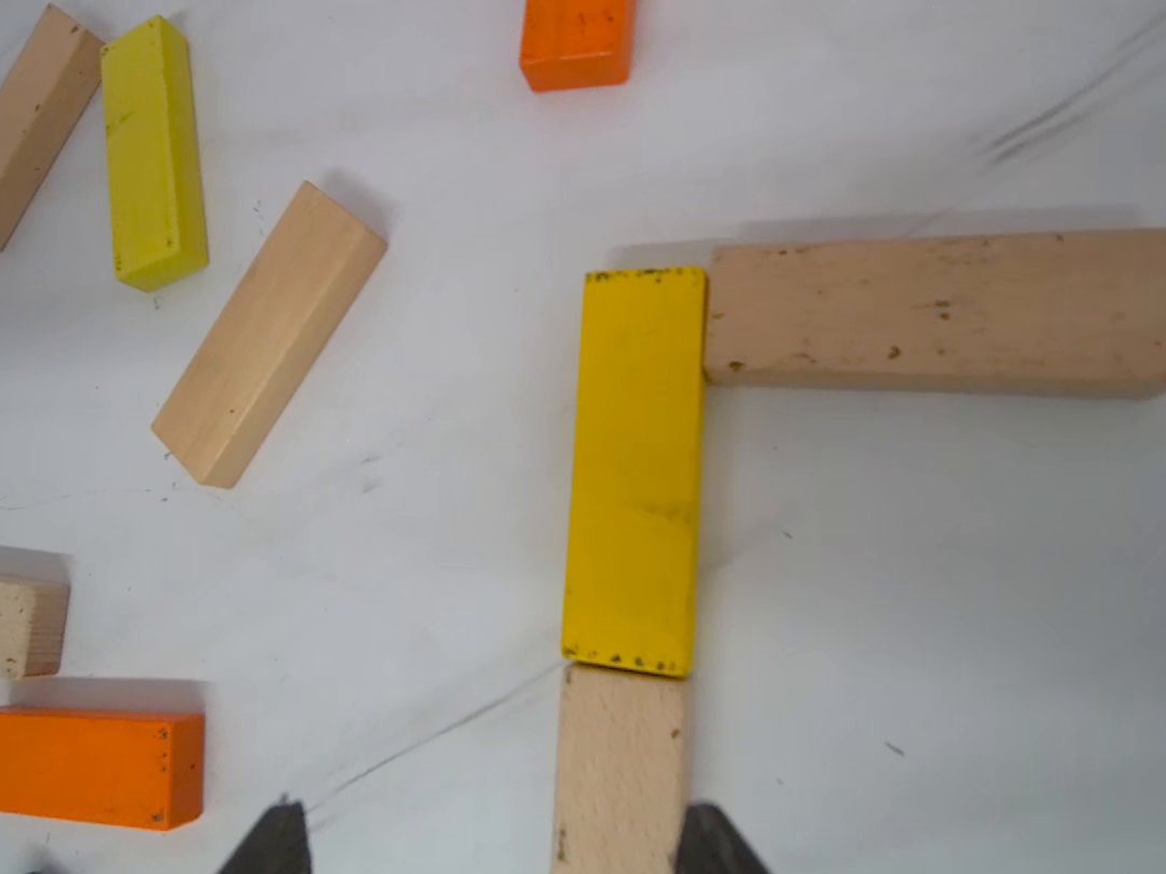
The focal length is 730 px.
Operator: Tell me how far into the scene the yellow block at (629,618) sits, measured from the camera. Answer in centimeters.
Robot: 16.6 centimeters from the camera.
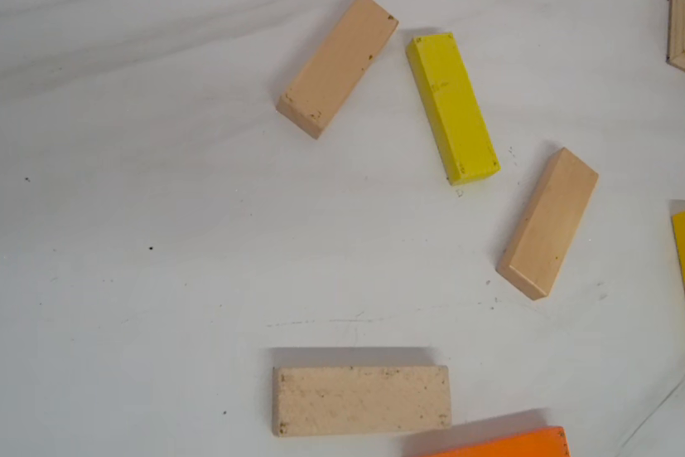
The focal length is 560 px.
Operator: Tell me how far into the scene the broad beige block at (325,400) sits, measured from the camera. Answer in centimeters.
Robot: 26.3 centimeters from the camera.
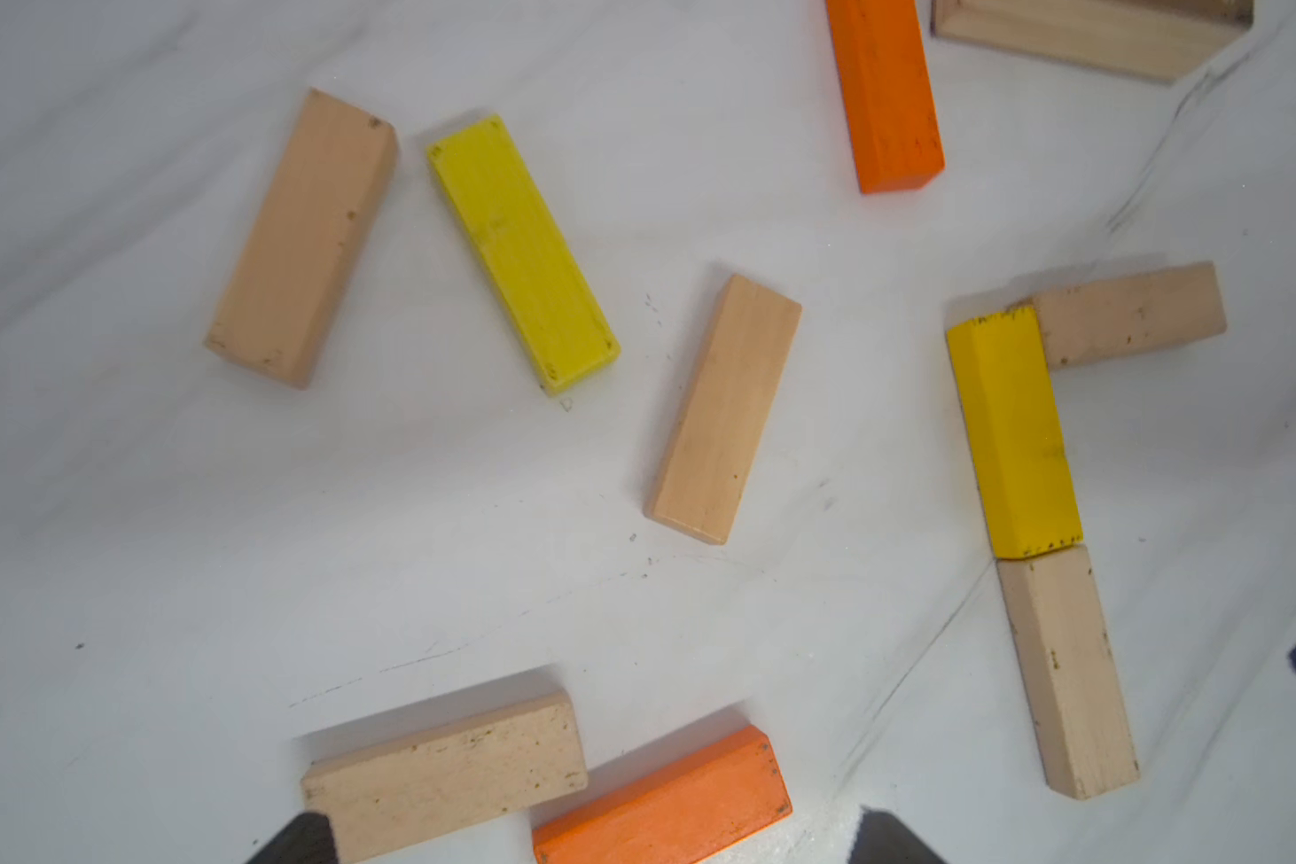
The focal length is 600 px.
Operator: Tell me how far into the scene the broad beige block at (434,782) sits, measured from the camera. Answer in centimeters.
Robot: 19.4 centimeters from the camera.
